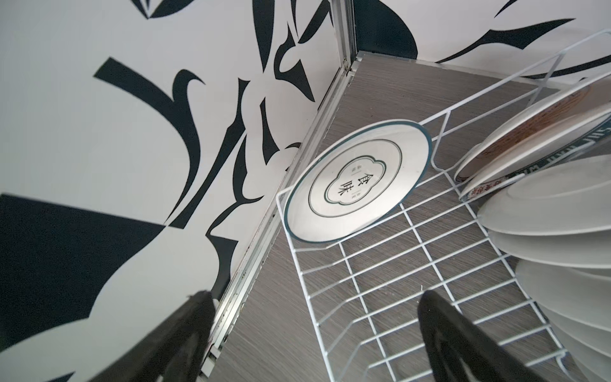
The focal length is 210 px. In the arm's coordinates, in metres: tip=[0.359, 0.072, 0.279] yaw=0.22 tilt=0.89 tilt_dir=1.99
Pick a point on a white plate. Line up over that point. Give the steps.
White plate: at (366, 173)
Going straight down, the gripper lands at: (351, 287)
Gap right in the image ≈ 0.035 m
Gap up in the image ≈ 0.122 m
Image right, in the arm's axes = (cos(yaw), sin(yaw)) = (cos(0.22), sin(0.22)) = (0.976, 0.218)
Image up, in the arm's axes = (-sin(yaw), cos(yaw)) = (-0.218, 0.976)
Move = gap right * image right + gap up * image up = 0.035 * (0.976, 0.218) + 0.122 * (-0.218, 0.976) = (0.008, 0.127) m
New position = tip + move = (0.359, 0.072) + (0.008, 0.127) = (0.367, 0.199) m
Length of the move = sqrt(0.008^2 + 0.127^2) = 0.127 m
Lined up before moving (within 0.02 m)? 0.127 >= 0.02, so no
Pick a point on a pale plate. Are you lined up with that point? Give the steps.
Pale plate: at (508, 133)
Going straight down, the gripper lands at: (351, 287)
Gap right in the image ≈ 0.167 m
Gap up in the image ≈ 0.130 m
Image right, in the arm's axes = (cos(yaw), sin(yaw)) = (cos(0.22), sin(0.22)) = (0.976, 0.218)
Image up, in the arm's axes = (-sin(yaw), cos(yaw)) = (-0.218, 0.976)
Move = gap right * image right + gap up * image up = 0.167 * (0.976, 0.218) + 0.130 * (-0.218, 0.976) = (0.135, 0.163) m
New position = tip + move = (0.359, 0.072) + (0.135, 0.163) = (0.494, 0.235) m
Length of the move = sqrt(0.135^2 + 0.163^2) = 0.212 m
Lined up (within 0.02 m)? 0.212 >= 0.02, so no
